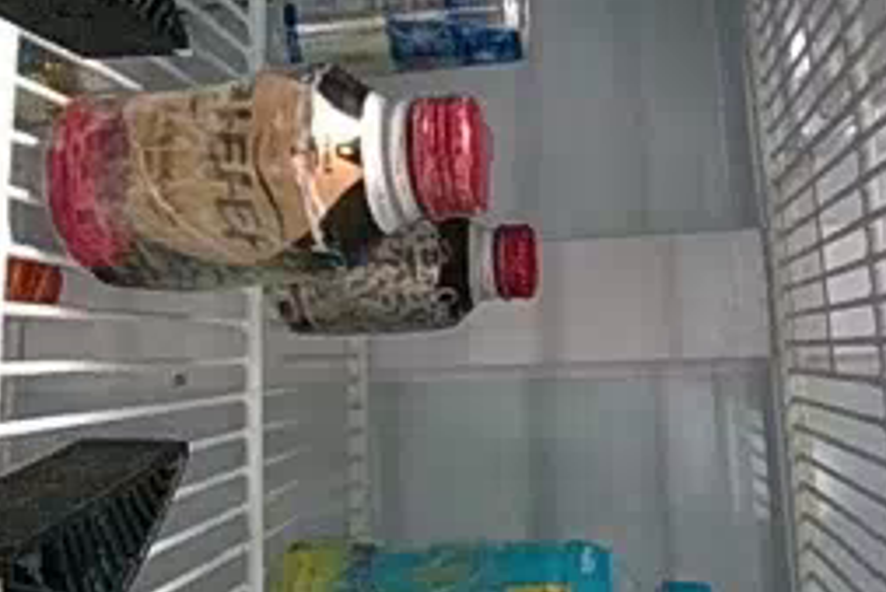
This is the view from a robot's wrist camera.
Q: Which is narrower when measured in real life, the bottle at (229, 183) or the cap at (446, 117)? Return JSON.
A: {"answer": "cap"}
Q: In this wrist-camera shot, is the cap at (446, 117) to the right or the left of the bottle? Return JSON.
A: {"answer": "right"}
